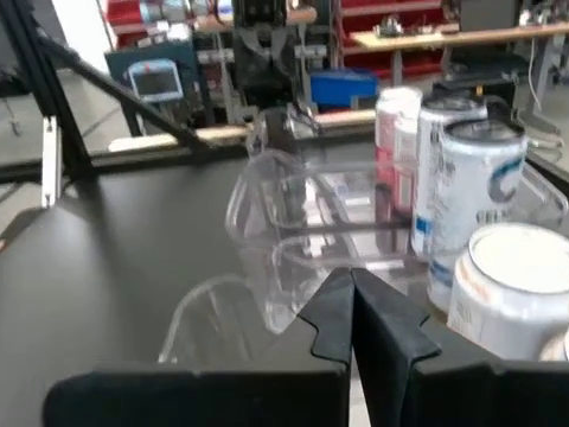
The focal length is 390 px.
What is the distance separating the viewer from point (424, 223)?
0.360 meters

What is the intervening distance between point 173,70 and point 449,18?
205.7 centimetres

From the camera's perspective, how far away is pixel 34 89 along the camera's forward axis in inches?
25.14

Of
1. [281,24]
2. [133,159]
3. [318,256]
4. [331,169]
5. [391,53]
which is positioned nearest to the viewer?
[318,256]

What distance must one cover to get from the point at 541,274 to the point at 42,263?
49.9cm

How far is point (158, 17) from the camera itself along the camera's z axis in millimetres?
2644

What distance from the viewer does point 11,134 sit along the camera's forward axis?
375.3cm

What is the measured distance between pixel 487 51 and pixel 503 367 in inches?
133.65

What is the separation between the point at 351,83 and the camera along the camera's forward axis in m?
2.608

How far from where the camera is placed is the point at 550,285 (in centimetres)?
16.5

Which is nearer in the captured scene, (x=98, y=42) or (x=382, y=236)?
(x=382, y=236)

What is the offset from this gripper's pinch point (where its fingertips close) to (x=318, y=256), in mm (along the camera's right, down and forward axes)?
(19, 28, 309)

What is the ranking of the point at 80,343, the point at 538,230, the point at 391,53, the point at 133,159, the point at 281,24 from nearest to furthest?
the point at 538,230, the point at 80,343, the point at 281,24, the point at 133,159, the point at 391,53

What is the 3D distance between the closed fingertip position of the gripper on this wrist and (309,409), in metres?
0.074

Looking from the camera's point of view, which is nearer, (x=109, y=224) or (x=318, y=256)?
(x=318, y=256)

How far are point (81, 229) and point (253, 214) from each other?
11.05 inches

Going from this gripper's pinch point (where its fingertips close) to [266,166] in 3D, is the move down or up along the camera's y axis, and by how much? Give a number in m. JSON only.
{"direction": "up", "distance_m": 0.070}

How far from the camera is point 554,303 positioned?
164mm

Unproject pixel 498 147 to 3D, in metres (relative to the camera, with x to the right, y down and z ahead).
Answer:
(0.137, -0.042, 0.237)

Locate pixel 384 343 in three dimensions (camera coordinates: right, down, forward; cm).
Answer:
(1.8, 2.4, 6.9)

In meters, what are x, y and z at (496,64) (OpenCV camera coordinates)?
(1.569, -1.103, 2.730)

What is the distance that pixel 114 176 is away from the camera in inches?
27.08

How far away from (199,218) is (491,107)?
369mm

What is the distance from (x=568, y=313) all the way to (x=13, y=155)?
3839mm

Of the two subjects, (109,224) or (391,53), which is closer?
(109,224)

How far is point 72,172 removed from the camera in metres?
0.697

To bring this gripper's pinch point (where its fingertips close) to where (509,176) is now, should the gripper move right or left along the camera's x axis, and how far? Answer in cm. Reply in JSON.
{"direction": "right", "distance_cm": 13.2}
